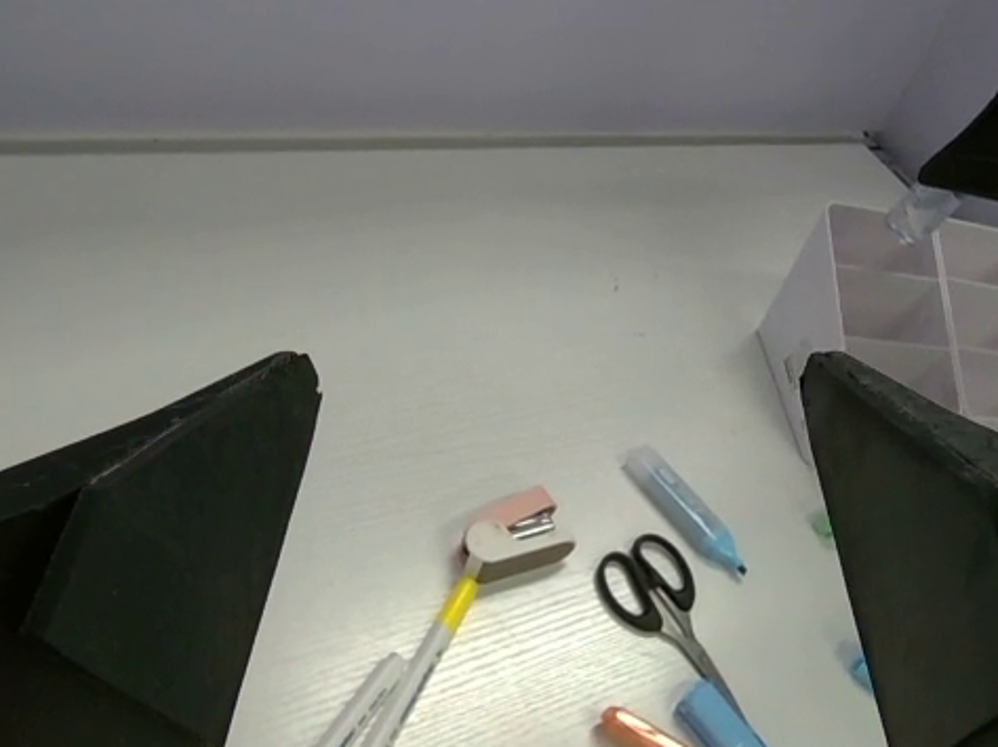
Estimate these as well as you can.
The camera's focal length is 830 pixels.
In this picture, how far from the camera is the blue marker at (664, 487)? Answer in inches. Round it.
21in
My fingers vs the blue marker at (664, 487): how far apart, left to right? Answer in inches. Round it.
Right by 2in
